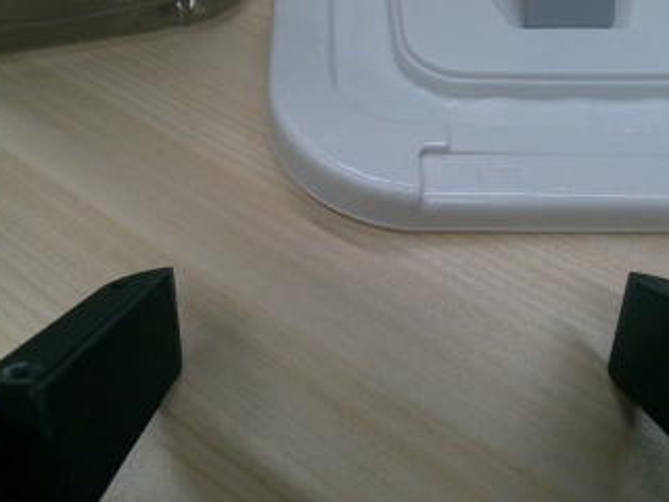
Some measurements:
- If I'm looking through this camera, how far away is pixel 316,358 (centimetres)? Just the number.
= 9.9
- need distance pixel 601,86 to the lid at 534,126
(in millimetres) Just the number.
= 24
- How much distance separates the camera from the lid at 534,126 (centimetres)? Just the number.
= 11.4
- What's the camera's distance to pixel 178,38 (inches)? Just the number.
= 5.8
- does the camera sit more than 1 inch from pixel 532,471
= Yes
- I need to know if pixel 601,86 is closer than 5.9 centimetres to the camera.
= No
